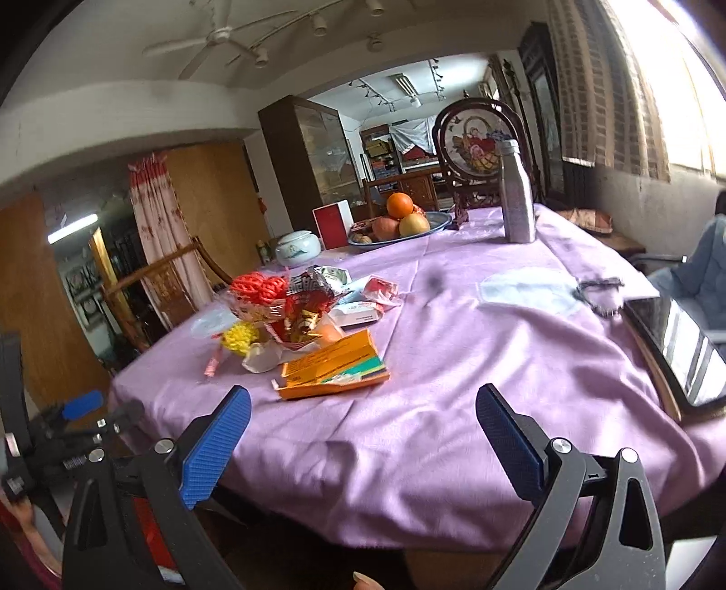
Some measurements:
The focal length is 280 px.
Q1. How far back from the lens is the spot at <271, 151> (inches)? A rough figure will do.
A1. 97

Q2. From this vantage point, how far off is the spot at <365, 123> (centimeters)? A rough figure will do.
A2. 377

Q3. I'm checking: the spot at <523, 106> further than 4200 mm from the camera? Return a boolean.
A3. false

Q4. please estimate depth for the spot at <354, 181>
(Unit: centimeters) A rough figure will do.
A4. 352

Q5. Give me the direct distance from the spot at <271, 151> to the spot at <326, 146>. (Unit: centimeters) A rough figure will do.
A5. 68

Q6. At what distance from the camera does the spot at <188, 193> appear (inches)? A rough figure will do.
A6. 73

